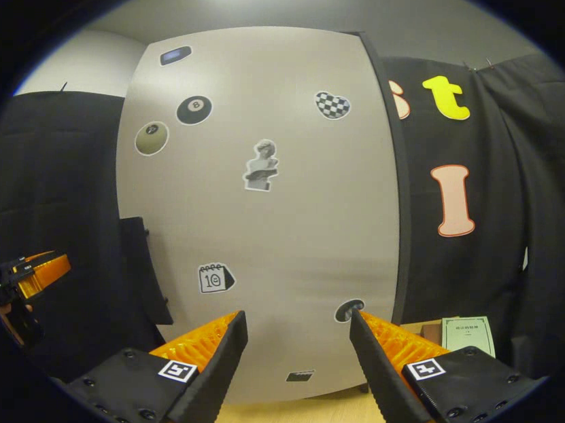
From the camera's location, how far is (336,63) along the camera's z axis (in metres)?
0.244

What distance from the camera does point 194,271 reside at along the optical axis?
26.1 centimetres

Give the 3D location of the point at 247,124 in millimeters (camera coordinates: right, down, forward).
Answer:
(-44, -122, 248)

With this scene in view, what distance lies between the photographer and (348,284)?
25.9 centimetres

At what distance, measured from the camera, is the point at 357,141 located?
25.2 centimetres

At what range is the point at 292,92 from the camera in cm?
24.1

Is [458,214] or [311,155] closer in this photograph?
[311,155]

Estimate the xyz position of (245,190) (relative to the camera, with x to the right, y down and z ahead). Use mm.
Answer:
(-44, -28, 252)

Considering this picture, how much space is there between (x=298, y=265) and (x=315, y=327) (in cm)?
11.0

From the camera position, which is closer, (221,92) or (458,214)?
(221,92)

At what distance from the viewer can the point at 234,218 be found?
254 mm

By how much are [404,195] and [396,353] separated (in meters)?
0.233

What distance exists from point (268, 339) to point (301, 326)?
0.055 meters

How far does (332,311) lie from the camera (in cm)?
25.9

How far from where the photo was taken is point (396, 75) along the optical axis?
2.287 ft

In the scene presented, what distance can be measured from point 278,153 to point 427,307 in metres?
0.898
